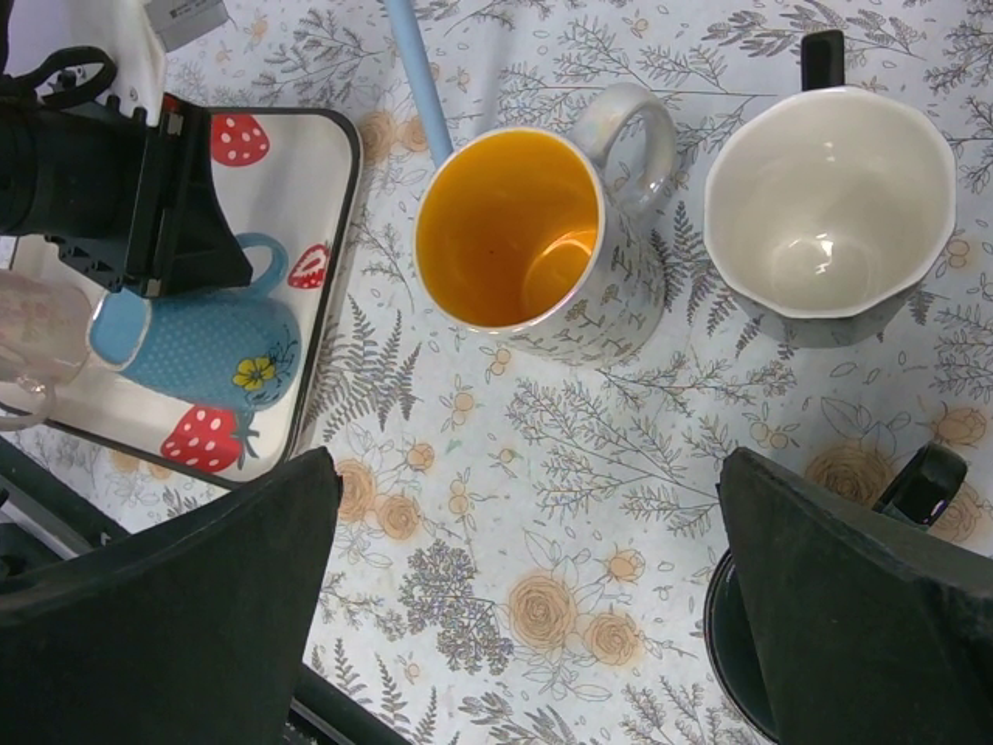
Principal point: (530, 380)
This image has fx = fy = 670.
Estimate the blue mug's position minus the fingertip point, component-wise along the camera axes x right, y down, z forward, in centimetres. -18.8, -3.9, 23.9
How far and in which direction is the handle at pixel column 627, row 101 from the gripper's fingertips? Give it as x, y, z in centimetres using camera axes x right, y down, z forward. 4.0, -13.2, 12.5
